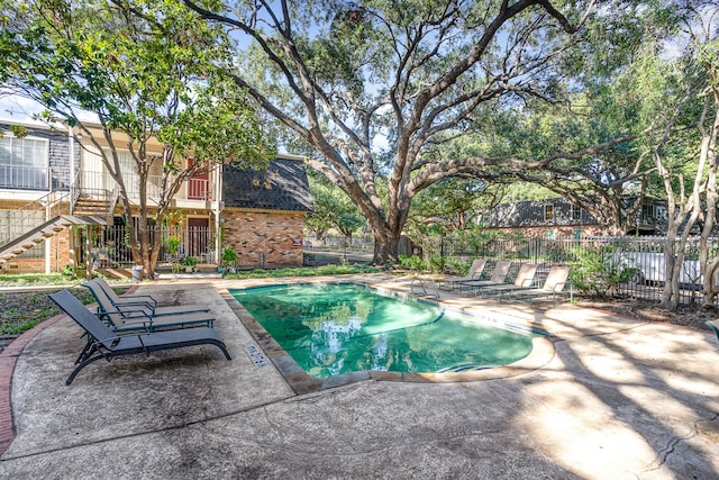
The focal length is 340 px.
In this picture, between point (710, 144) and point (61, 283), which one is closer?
point (710, 144)

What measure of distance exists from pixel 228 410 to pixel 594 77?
600 inches

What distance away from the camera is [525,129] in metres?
17.4

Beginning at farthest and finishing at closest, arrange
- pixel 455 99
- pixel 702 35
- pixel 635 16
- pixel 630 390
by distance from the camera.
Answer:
pixel 455 99, pixel 635 16, pixel 702 35, pixel 630 390

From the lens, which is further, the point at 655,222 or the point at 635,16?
the point at 655,222

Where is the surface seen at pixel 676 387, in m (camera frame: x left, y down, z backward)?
(-3.63, 1.68, -3.89)

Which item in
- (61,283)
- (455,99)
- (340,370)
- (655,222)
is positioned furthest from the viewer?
(655,222)

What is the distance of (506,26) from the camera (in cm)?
1363

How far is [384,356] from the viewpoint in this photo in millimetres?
6230

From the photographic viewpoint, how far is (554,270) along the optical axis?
9094mm

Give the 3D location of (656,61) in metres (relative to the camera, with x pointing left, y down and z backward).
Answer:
(-6.06, -3.64, -6.94)

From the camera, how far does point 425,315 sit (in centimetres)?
867

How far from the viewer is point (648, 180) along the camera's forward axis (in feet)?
68.4

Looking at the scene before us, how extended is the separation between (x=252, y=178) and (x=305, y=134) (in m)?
5.33

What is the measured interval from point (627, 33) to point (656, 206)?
26640 mm

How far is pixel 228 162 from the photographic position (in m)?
13.2

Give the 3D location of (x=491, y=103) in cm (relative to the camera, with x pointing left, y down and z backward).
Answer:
(-626, -645, -1614)

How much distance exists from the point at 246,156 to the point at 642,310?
12.7 m

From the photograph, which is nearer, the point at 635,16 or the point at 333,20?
the point at 635,16

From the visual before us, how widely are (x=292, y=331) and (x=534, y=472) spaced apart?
19.8 feet

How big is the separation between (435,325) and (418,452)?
540cm

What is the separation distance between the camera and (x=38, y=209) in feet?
47.2

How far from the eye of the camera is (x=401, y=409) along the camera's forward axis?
3.28 meters
